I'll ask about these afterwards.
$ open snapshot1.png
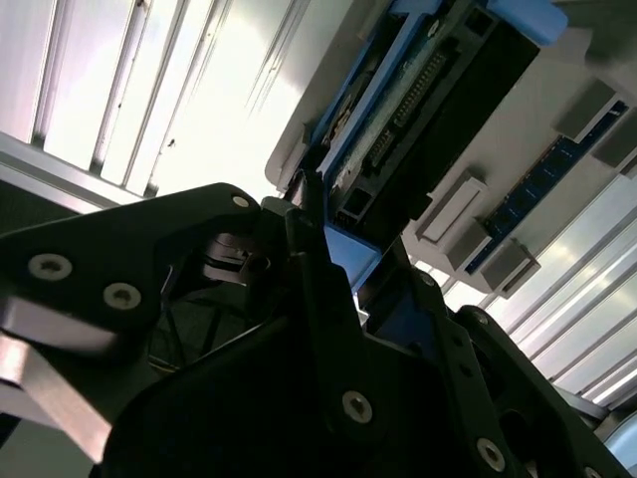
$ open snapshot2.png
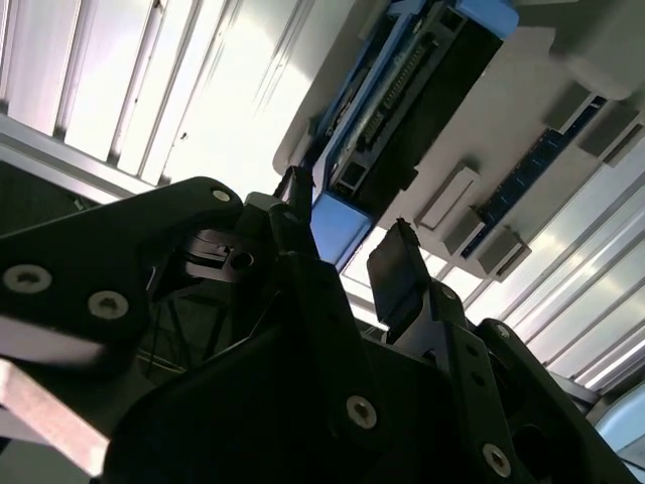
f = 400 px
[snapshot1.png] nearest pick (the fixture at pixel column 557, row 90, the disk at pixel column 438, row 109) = disk
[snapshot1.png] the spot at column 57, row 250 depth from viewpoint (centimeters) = 6.7
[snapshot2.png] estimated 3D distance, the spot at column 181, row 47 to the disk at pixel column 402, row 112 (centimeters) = 19.6
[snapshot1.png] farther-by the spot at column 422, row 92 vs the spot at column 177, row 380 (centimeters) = 4.0
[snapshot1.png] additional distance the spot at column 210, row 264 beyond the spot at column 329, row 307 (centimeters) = 2.2
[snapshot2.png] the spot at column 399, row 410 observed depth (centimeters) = 7.6
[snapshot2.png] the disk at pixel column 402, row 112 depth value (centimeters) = 12.8
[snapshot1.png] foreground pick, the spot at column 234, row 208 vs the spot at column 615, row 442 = spot at column 234, row 208
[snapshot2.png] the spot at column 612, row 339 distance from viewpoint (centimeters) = 38.0
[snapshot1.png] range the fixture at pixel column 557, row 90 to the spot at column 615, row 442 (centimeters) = 34.7
